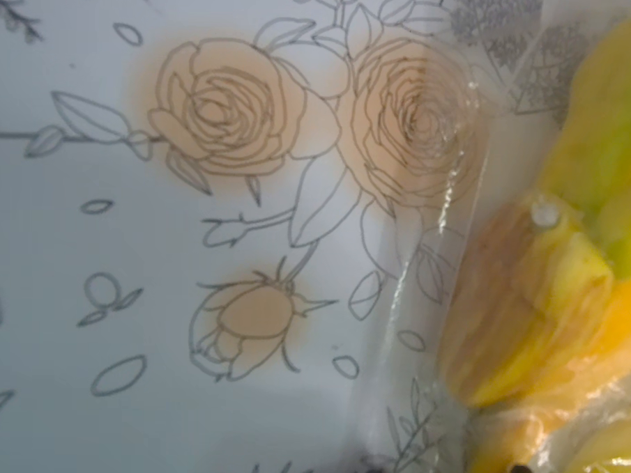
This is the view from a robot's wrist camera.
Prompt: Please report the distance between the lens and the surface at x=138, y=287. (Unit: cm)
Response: 9.5cm.

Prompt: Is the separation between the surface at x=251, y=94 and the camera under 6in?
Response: Yep.

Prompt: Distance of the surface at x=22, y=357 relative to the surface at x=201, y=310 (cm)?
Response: 2.6cm.

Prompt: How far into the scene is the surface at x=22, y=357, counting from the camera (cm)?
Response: 9.1cm.

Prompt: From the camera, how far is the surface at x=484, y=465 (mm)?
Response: 84mm.

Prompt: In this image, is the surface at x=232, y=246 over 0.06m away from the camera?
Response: Yep.

